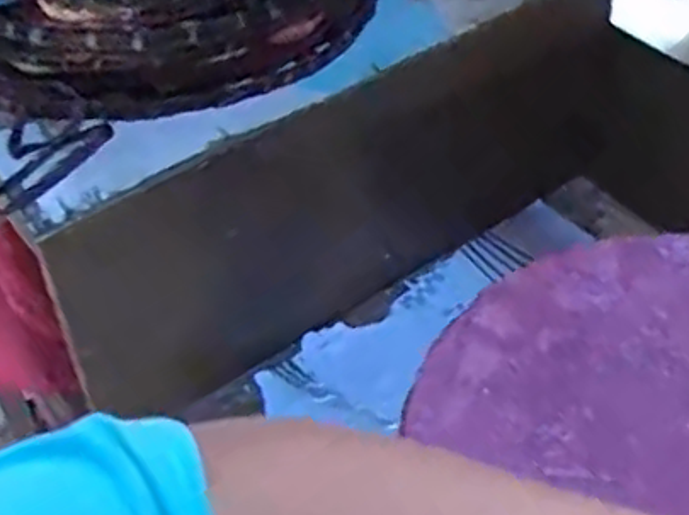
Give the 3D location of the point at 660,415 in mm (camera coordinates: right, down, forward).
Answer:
(173, 86, 542)

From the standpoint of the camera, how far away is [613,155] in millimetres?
945

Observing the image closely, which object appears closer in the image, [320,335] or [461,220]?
[320,335]

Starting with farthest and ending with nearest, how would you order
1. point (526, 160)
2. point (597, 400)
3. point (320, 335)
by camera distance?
point (526, 160) > point (320, 335) > point (597, 400)

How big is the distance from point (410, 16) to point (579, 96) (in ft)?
0.702

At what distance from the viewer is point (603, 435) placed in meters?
0.538

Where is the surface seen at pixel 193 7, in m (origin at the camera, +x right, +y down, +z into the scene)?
(-0.100, -0.166, 0.640)

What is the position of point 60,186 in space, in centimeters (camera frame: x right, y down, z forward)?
(-17.8, -4.5, 61.5)

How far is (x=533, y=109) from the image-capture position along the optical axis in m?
0.881

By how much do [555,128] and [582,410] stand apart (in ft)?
1.399

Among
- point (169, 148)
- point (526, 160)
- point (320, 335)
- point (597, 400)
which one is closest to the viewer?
point (597, 400)

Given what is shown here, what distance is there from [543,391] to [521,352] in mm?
27

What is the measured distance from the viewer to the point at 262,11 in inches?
26.58

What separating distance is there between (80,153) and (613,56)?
49.6 cm

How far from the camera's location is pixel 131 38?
0.646 meters

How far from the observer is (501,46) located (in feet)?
2.607

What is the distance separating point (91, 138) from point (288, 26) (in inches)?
6.48

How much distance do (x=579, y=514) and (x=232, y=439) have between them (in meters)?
0.118

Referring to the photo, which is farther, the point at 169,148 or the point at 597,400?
the point at 169,148

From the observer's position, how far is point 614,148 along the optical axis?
942mm

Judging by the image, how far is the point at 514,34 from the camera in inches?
30.97

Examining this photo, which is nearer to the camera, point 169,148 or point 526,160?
point 169,148

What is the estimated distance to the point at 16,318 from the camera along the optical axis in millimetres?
870
